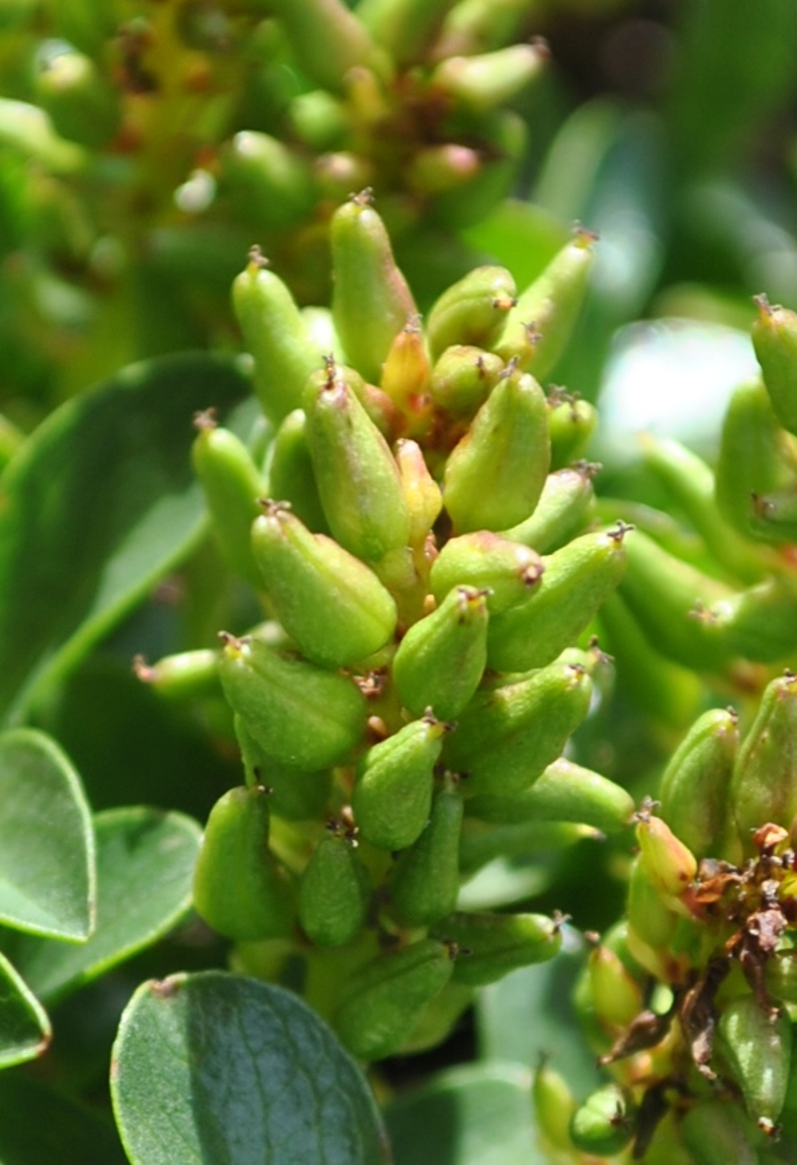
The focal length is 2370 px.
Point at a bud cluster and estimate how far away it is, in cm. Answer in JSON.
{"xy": [401, 634], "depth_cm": 6.2}
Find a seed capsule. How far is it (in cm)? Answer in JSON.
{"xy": [355, 472], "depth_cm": 6.0}
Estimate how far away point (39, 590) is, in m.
0.077
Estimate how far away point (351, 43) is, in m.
0.078
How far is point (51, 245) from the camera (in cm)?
8.7
